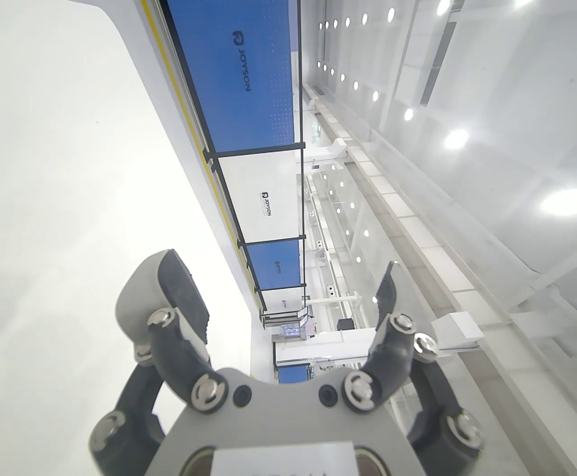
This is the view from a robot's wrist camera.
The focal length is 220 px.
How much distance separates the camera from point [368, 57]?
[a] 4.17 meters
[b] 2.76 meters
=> a
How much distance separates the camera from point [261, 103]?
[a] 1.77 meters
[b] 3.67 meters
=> a
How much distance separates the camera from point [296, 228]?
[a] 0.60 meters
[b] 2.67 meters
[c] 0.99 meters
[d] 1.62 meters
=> b
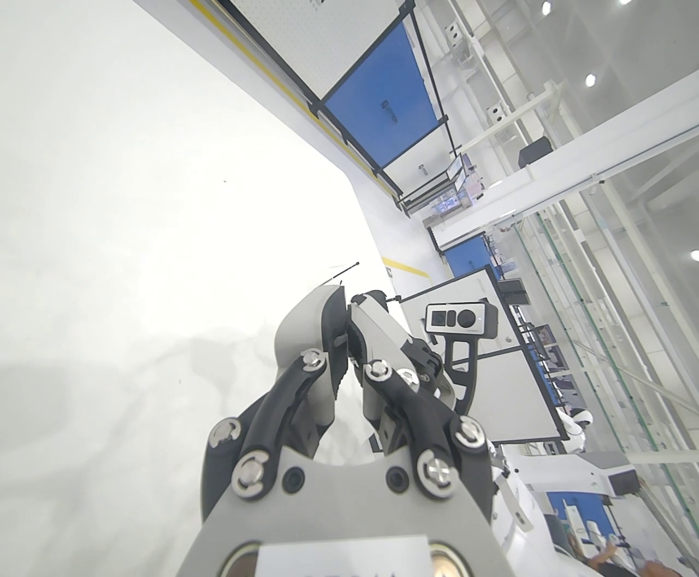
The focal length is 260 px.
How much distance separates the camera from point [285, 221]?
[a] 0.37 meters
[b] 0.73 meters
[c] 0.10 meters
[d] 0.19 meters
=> a
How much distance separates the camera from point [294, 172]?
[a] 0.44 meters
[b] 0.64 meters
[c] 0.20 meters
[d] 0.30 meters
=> a
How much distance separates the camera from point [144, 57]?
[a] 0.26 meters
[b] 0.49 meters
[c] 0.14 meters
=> a
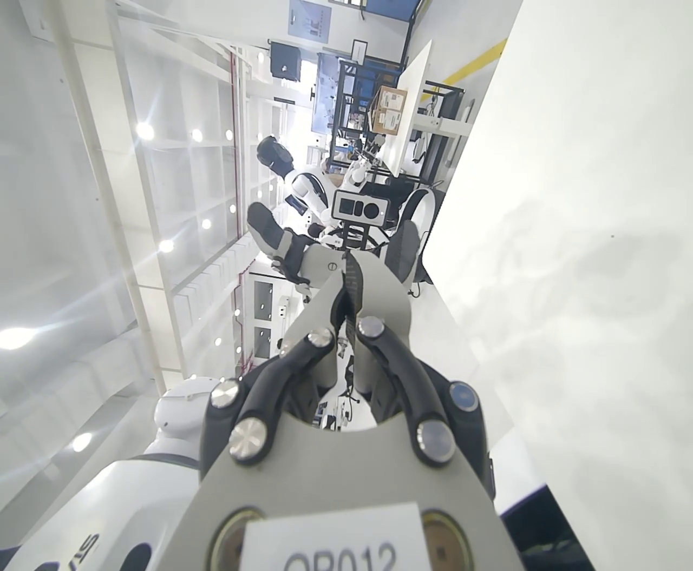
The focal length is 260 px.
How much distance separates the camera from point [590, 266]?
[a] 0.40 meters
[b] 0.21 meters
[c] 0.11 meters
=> b
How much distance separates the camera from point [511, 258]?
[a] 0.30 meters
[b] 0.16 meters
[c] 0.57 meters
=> a
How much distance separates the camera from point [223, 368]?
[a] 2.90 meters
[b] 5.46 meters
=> b
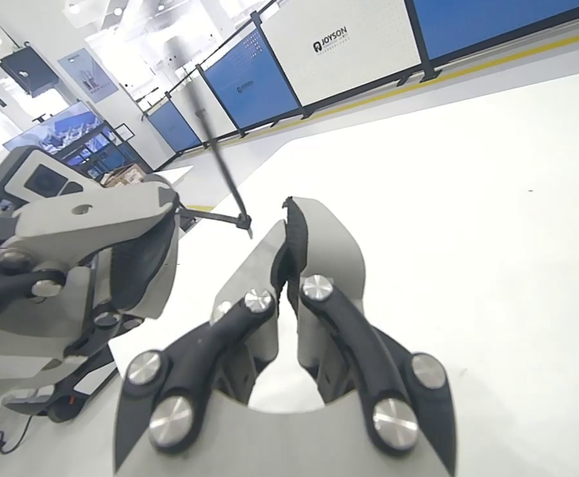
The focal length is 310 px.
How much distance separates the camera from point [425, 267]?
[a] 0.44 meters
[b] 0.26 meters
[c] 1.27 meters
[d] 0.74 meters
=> b
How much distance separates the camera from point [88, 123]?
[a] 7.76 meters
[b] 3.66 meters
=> b
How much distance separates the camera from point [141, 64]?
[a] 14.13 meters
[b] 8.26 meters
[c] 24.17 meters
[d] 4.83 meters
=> d
